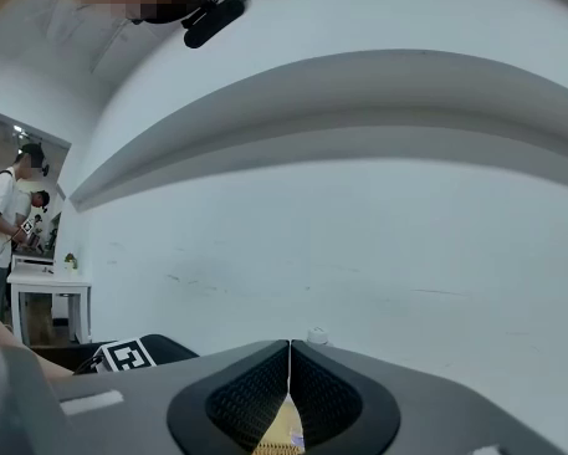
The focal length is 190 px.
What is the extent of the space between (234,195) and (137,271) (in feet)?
1.837

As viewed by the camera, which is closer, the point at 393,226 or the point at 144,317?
the point at 393,226

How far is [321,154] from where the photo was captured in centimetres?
44.5

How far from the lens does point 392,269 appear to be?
0.323 meters

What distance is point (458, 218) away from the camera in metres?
0.291

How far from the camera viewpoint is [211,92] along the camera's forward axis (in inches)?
16.65

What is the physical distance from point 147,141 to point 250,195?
531mm

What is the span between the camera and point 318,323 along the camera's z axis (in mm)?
350

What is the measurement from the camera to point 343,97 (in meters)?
0.404

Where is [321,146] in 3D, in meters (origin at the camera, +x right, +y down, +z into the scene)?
(0.091, -0.205, 0.451)

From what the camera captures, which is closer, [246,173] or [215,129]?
[246,173]

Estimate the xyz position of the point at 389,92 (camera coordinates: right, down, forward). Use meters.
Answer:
(0.237, -0.319, 0.355)

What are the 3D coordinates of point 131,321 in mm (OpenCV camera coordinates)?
(-673, 386, 627)

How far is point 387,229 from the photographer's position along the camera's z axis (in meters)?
0.346

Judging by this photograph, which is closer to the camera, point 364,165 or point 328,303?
point 328,303

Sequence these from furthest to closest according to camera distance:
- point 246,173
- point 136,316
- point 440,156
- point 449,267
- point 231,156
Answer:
point 136,316 > point 231,156 > point 246,173 > point 440,156 > point 449,267

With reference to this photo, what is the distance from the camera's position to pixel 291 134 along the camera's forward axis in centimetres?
49.6

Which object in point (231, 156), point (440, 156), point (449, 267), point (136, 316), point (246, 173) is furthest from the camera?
point (136, 316)

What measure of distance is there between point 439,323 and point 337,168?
15.38 inches

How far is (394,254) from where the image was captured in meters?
0.328

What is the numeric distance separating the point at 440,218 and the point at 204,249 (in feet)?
1.935

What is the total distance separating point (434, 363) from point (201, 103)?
2.690ft

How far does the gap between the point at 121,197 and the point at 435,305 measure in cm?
141.1
